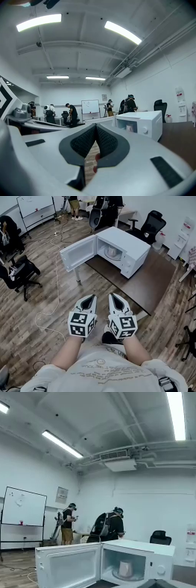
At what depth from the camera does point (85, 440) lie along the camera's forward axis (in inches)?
146.01

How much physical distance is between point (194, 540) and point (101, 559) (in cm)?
247.8

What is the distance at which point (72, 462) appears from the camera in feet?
14.813

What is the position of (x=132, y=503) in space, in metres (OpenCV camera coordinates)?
(0.978, 0.372, 3.264)

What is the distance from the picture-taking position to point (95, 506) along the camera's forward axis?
4.190 metres

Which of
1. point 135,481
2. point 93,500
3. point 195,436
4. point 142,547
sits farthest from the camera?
point 93,500

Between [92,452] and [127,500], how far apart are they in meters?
1.952

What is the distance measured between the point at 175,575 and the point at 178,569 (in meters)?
0.141

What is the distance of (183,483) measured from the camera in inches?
97.35

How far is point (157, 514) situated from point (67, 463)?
352.7cm

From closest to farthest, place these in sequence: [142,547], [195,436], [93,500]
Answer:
[142,547] → [195,436] → [93,500]

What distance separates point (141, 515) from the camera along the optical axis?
2.932 m

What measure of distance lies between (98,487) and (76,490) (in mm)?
1082

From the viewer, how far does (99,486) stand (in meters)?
4.365

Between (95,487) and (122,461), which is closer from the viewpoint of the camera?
(122,461)

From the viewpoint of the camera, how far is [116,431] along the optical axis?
3.043m

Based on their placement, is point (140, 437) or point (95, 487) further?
point (95, 487)

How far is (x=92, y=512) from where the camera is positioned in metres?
4.172

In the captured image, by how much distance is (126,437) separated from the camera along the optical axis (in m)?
3.141

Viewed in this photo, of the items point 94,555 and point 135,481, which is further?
point 135,481

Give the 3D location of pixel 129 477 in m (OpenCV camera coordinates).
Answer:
(0.964, -0.433, 3.669)

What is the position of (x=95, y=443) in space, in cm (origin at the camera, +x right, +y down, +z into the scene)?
(-15.2, -142.0, 370.3)

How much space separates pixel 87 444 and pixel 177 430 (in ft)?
8.947
